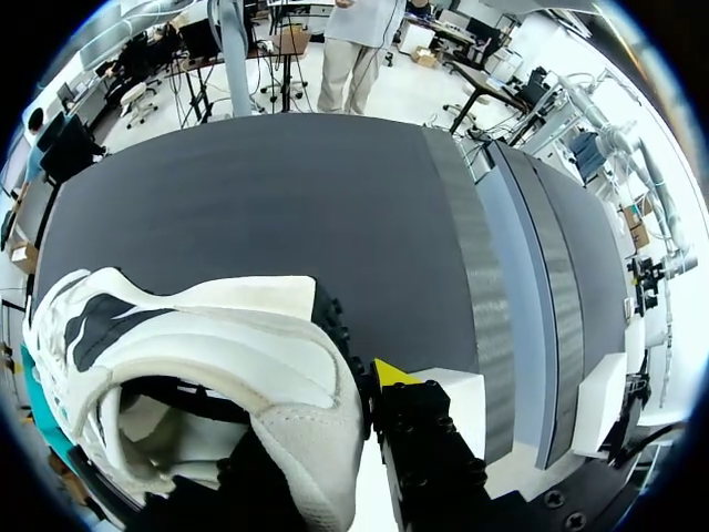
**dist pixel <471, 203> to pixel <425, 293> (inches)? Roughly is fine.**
It's about 12 inches.

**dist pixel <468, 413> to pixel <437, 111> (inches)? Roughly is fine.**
It's about 103 inches.

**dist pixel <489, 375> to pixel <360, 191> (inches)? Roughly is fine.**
It's about 20 inches.

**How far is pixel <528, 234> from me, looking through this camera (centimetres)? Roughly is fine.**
63 centimetres from the camera.

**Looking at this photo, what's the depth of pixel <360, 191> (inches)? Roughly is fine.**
Estimated at 19 inches.

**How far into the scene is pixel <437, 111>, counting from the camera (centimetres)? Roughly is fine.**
The camera is 192 centimetres from pixel <437, 111>.

